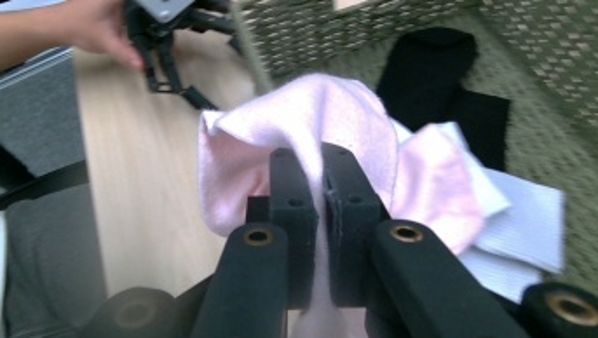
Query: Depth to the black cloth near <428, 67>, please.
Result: approx. 367 millimetres
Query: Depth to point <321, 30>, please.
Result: approx. 354 millimetres
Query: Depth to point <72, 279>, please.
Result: approx. 425 millimetres
